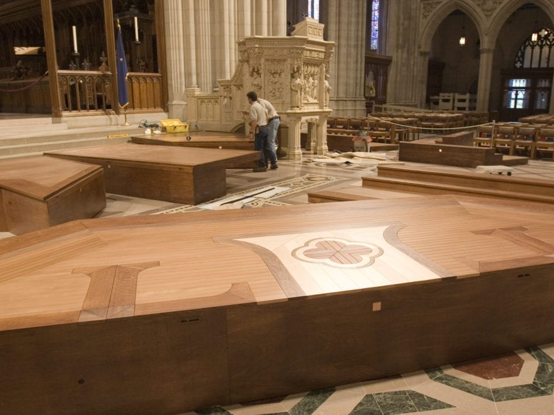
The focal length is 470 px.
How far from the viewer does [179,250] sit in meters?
2.63

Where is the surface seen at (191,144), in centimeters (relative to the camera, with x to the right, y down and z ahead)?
(-159, -116, 870)

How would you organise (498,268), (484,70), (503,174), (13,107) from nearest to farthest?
(498,268)
(503,174)
(13,107)
(484,70)

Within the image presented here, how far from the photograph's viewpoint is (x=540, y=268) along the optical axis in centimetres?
244

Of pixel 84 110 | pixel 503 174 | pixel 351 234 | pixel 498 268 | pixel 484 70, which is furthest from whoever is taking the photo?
pixel 484 70

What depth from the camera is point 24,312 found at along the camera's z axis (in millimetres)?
1877

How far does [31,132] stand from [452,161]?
8206 millimetres

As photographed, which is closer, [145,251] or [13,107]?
[145,251]

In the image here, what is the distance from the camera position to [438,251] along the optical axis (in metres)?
2.60

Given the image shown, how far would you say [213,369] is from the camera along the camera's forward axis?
2084 mm

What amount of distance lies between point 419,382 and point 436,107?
24.5 meters

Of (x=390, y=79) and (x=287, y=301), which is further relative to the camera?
(x=390, y=79)

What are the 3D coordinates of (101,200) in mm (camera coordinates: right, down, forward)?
(-2192, -91, 5878)

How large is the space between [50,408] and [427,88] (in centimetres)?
2752

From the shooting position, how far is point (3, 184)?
4.96 meters

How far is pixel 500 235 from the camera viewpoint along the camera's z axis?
288 cm

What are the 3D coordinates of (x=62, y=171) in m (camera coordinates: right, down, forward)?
(-2.55, -0.43, 5.61)

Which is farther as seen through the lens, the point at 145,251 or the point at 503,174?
the point at 503,174

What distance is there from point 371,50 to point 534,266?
25.5 metres

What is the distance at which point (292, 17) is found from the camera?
2297 cm

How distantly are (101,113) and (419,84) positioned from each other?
17.1 metres

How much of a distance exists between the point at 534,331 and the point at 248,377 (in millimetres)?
1647

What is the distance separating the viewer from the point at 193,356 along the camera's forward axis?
6.68 feet
